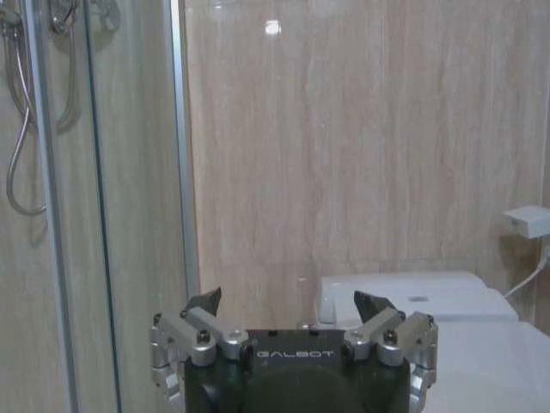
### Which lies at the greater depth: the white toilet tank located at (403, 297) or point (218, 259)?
point (218, 259)

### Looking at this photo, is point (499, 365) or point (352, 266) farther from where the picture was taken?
point (352, 266)

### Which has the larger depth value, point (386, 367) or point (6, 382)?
point (6, 382)

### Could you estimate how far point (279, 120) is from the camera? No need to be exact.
79 cm

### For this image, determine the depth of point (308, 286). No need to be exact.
83 cm

